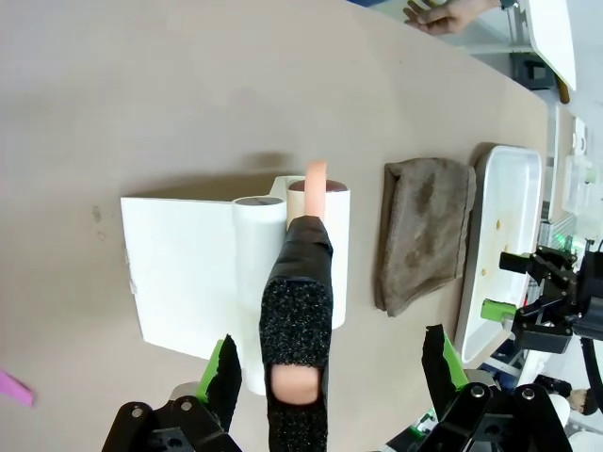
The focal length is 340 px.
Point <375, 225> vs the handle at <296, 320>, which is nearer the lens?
The handle at <296, 320>
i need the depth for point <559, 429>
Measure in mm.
62 millimeters
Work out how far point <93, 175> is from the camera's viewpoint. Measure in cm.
18.2 centimeters
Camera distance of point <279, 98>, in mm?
245 millimeters
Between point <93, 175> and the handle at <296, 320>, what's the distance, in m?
0.163 meters
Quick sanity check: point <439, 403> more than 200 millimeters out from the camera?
Nope
